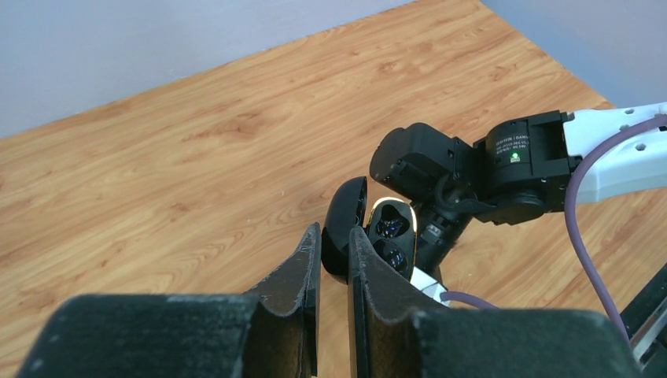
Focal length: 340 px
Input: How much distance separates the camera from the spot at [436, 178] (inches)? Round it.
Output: 12 in.
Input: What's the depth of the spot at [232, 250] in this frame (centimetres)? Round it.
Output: 46 cm.
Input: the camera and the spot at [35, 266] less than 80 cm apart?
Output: Yes.
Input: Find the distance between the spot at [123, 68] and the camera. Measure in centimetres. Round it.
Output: 53 cm.
